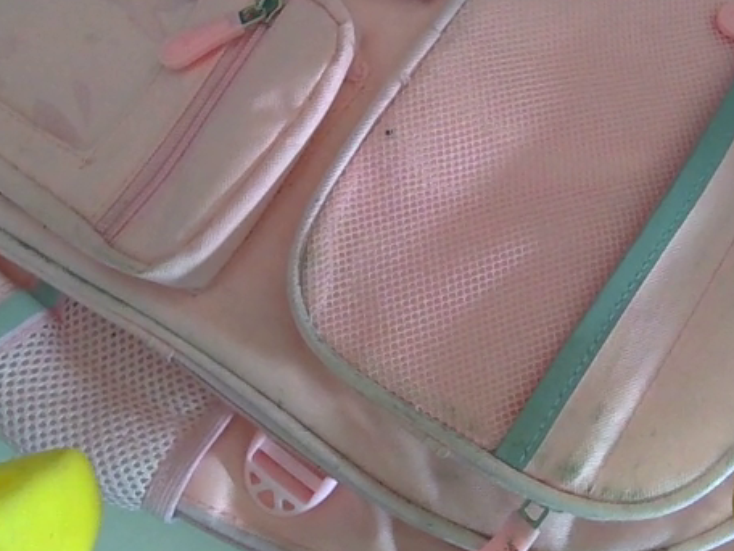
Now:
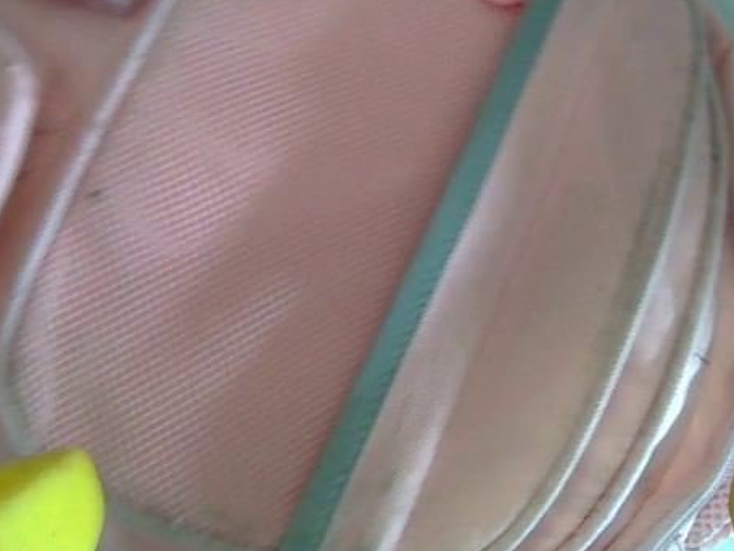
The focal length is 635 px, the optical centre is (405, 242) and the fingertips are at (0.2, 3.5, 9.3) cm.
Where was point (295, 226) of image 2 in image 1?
[541, 187]
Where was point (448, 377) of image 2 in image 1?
[659, 335]
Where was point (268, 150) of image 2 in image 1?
[526, 123]
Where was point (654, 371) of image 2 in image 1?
out of view
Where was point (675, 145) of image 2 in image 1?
out of view
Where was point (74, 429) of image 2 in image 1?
[344, 315]
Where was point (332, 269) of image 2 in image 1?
[569, 228]
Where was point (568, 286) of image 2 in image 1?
out of view
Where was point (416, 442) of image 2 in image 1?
[625, 384]
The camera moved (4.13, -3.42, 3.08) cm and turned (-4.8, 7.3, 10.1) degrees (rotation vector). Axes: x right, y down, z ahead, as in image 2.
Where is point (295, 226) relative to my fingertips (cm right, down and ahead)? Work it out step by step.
Same point in image 1: (541, 187)
Lens distortion: small
With the camera's turn undone = (541, 187) rotated by (4.8, -7.3, -10.1) degrees = (443, 119)
Parallax in x = 443 - 295 = 148 px
Pixels from centre = 443 - 405 = 38 px
Depth = (focal length * move right - pixels from centre * move ahead) / parallax = (635 * 4.13 - 38 * 3.08) / 148 = (2622.55 - 117.04) / 148 = 2505.51 / 148 = 16.9 cm
Right of the camera = (x - centre x) * depth / focal length = (295 - 405) * 16.9 / 635 = -2.9 cm
Down from the camera = (y - centre y) * depth / focal length = (226 - 242) * 16.9 / 635 = -0.4 cm
From the fingertips = (right, down, depth) - fingertips = (-2.9, -0.4, 16.9) - (0.2, 3.5, 9.3) = (-3.1, -3.9, 7.6) cm
Is that point where the fingertips would close? no
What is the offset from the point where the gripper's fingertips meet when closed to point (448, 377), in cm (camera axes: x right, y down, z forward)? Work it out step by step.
Same point in image 1: (659, 335)
Lens distortion: small
With the camera's turn undone = (659, 335) rotated by (4.8, -7.3, -10.1) degrees = (575, 242)
Parallax in y = 242 - 377 = -135 px
Pixels from centre = 242 - 242 = 0 px
Depth = (focal length * move down - pixels from centre * move ahead) / parallax = (635 * (-3.42) - 0 * 3.08) / (-135) = (-2171.7 - 0) / (-135) = -2171.7 / (-135) = 16.1 cm
Right of the camera = (x - centre x) * depth / focal length = (448 - 405) * 16.1 / 635 = 1.1 cm
Down from the camera = (y - centre y) * depth / focal length = (377 - 242) * 16.1 / 635 = 3.4 cm
From the fingertips = (right, down, depth) - fingertips = (1.1, 3.4, 16.1) - (0.2, 3.5, 9.3) = (0.9, -0.1, 6.8) cm
Is that point where the fingertips would close? no
